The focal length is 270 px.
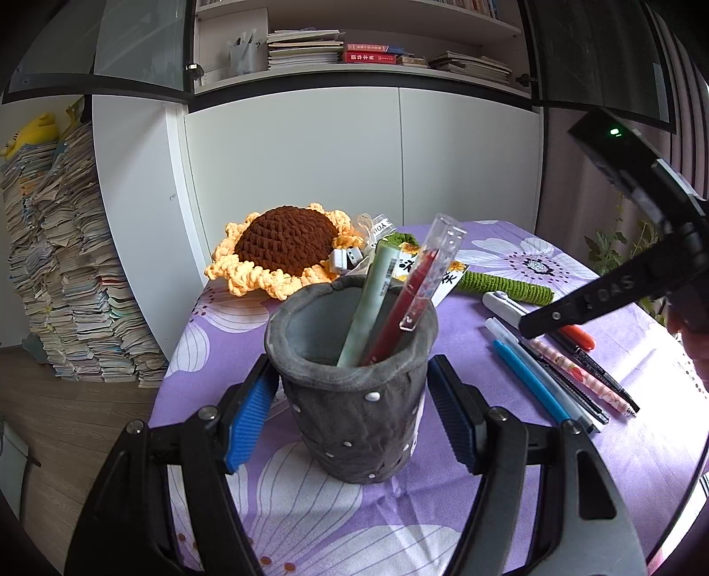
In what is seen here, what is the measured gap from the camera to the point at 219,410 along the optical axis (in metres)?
0.075

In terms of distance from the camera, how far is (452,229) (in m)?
0.087

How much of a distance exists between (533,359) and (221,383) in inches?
10.08

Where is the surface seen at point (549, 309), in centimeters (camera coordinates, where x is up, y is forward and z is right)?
(-1.3, 14.2, 12.4)

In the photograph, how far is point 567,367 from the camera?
171mm

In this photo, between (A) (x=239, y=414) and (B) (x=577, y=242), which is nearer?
(A) (x=239, y=414)

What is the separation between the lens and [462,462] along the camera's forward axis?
6.9 cm

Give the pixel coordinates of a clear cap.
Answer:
(424,289)

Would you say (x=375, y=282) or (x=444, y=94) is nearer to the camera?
(x=375, y=282)

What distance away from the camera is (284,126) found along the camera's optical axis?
1.693ft

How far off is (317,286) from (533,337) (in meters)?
0.151

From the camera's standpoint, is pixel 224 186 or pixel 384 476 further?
pixel 224 186

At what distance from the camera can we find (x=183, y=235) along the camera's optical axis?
52.3 cm

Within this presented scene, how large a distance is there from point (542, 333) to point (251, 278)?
0.850 feet

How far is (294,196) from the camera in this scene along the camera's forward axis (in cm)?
60.7

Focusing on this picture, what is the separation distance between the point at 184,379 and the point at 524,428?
245mm

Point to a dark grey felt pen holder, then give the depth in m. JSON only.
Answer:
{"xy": [350, 390], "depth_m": 0.081}

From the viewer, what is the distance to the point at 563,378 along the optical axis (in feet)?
0.513

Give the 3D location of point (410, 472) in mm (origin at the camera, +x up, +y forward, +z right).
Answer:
(-107, 131, 32)

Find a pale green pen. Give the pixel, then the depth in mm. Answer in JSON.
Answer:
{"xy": [370, 301], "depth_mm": 114}
